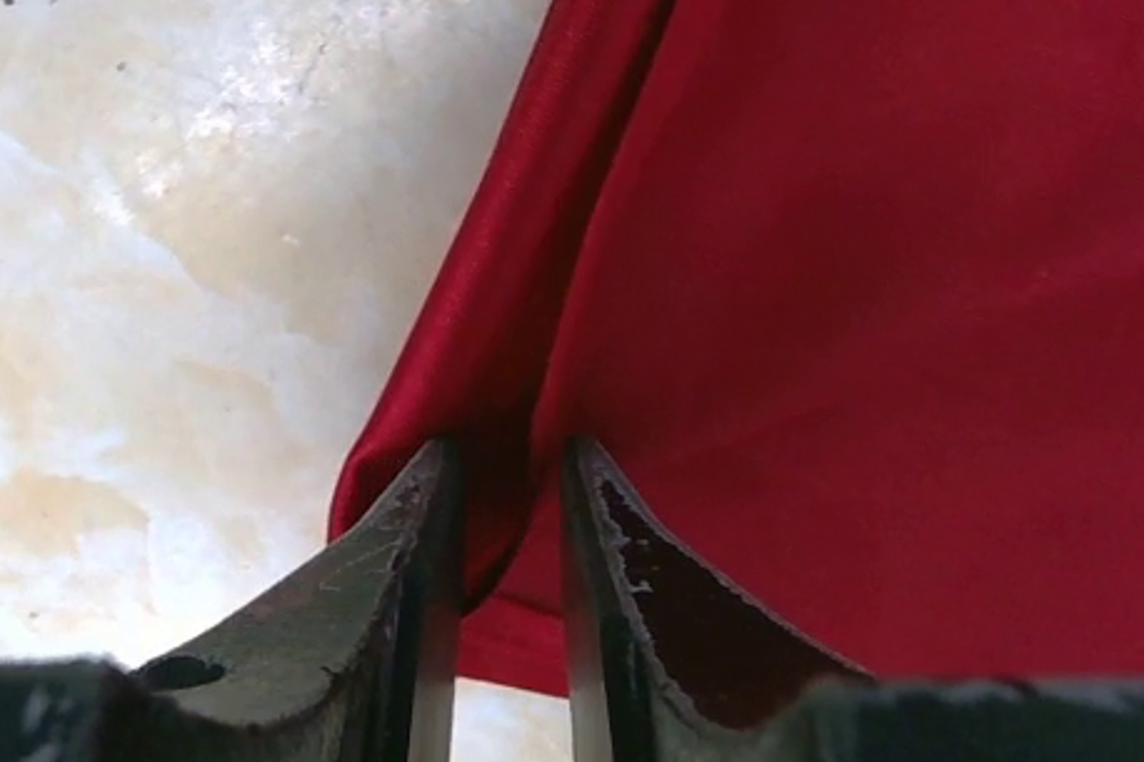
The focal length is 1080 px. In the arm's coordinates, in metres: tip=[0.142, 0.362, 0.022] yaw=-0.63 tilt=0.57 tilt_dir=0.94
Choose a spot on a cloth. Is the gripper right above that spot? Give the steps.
Cloth: at (1027, 241)
Going straight down, the gripper lands at: (512, 443)
Offset right in the picture ≈ 0.068 m
Offset up in the picture ≈ 0.031 m
Picture right, in the arm's axes = (cos(yaw), sin(yaw)) = (cos(-0.63), sin(-0.63)) = (0.808, -0.589)
Picture up, in the arm's axes = (-sin(yaw), cos(yaw)) = (0.589, 0.808)
Move = offset right * picture right + offset up * picture up = 0.068 * (0.808, -0.589) + 0.031 * (0.589, 0.808) = (0.073, -0.015) m
Goal = tip + move = (0.142, 0.362) + (0.073, -0.015) = (0.215, 0.347) m
Distance to move = sqrt(0.073^2 + (-0.015)^2) = 0.075 m
Lined up (within 0.02 m)? 0.075 >= 0.02, so no
